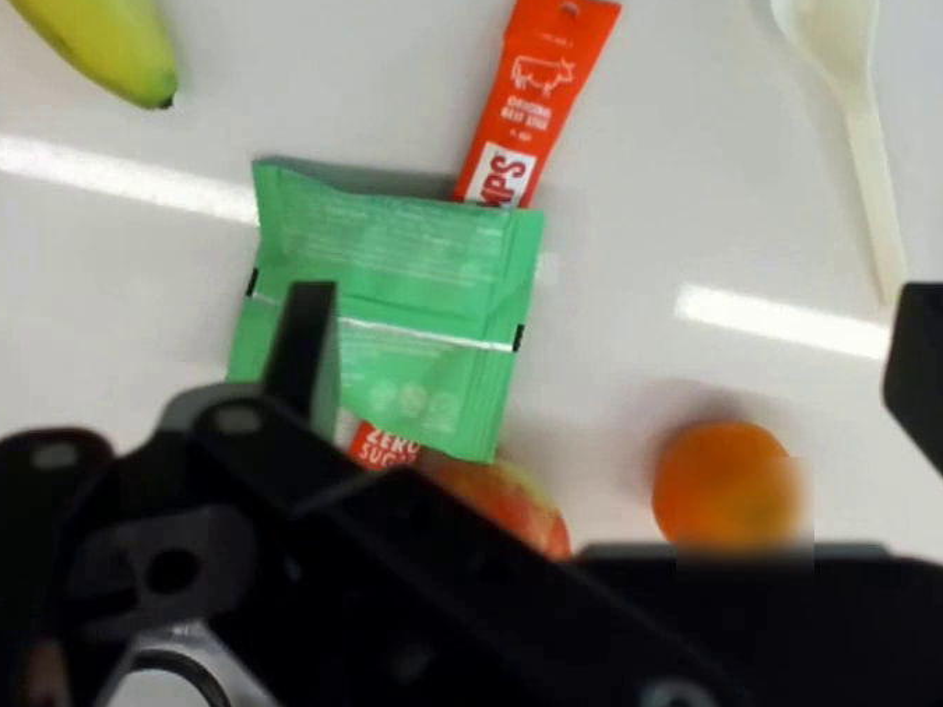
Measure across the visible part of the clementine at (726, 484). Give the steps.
Actual span ~ 5.0 cm
Opposite edges: (655, 477), (798, 492)
Span in the image = sqrt((798 - 655)**2 + (492 - 477)**2) = 144 px
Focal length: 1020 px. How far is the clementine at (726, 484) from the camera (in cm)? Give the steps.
Depth = focal length * actual span / span in the image = 1020 * 5.0 / 144 = 35.4 cm
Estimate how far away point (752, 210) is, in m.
0.370
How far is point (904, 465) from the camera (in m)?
0.404
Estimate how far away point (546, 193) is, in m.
0.364
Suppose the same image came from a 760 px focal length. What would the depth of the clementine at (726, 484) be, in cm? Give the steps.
Depth = focal length * actual span / span in the image = 760 * 5.0 / 144 = 26.4 cm
